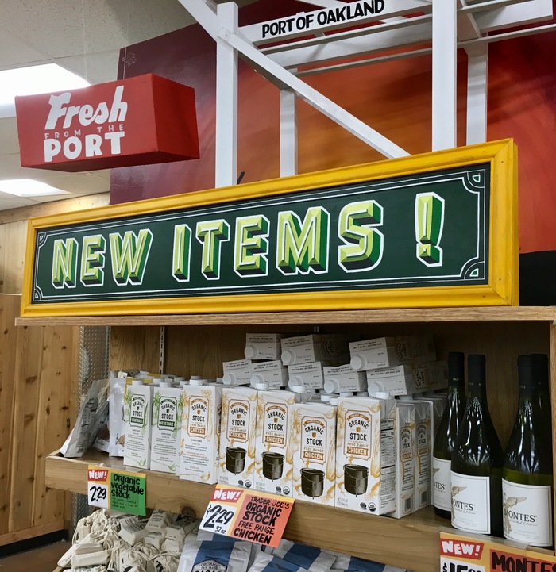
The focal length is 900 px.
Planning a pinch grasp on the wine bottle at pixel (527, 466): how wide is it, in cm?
~8 cm
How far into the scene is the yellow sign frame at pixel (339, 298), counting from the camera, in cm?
~157 cm
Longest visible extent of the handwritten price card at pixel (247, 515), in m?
~0.15 m
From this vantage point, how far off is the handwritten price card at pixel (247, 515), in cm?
~163 cm
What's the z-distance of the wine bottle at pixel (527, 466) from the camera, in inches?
~60 in
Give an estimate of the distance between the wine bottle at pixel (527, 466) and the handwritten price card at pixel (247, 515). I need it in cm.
~50 cm
